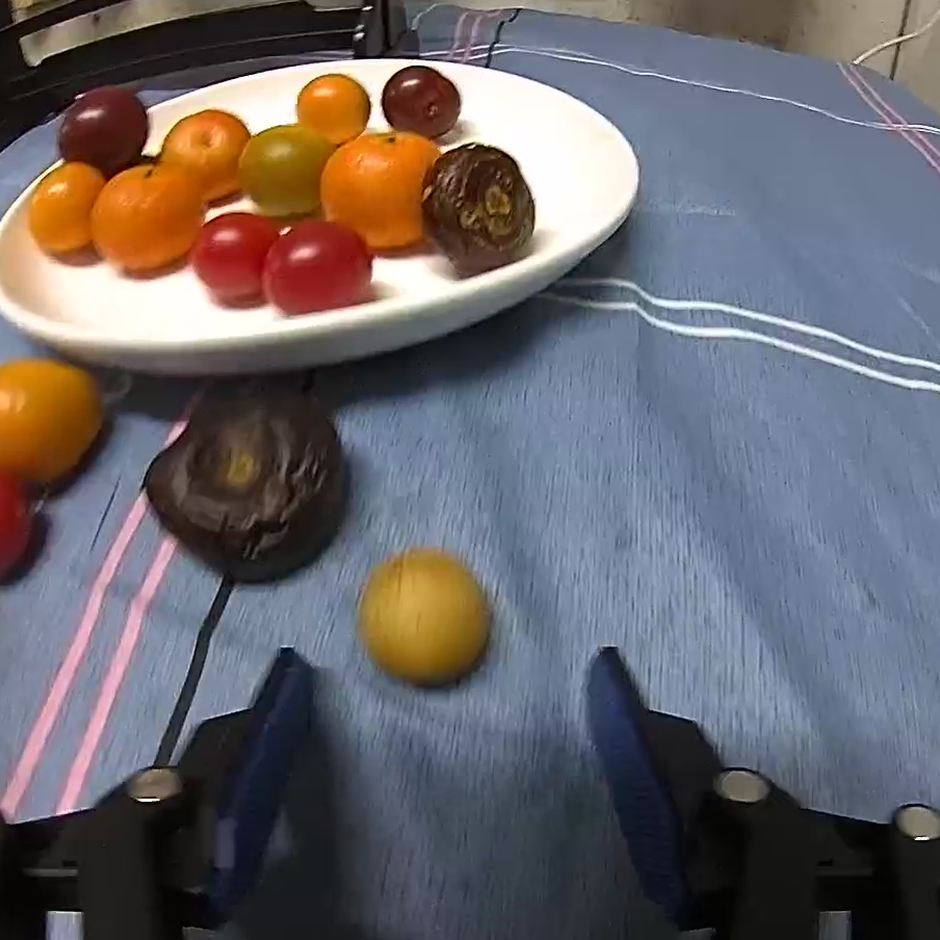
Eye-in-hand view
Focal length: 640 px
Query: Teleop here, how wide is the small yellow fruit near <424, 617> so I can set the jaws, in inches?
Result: 1 inch
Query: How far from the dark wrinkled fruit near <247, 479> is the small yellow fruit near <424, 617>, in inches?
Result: 2 inches
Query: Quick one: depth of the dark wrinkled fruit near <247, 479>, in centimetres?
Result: 13 centimetres
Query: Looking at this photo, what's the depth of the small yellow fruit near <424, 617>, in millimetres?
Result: 114 millimetres
